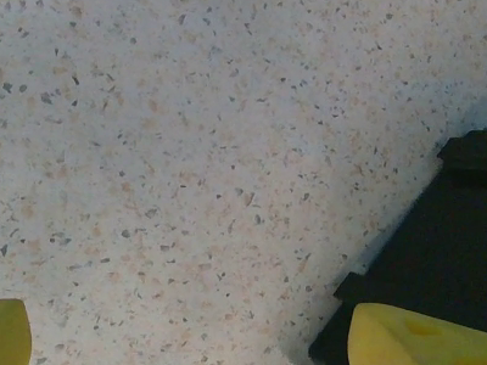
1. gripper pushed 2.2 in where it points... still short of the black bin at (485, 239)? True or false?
True
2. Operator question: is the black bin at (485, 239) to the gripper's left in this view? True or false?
False
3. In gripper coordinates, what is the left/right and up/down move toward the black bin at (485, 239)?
Right 4.6 in and down 1.6 in
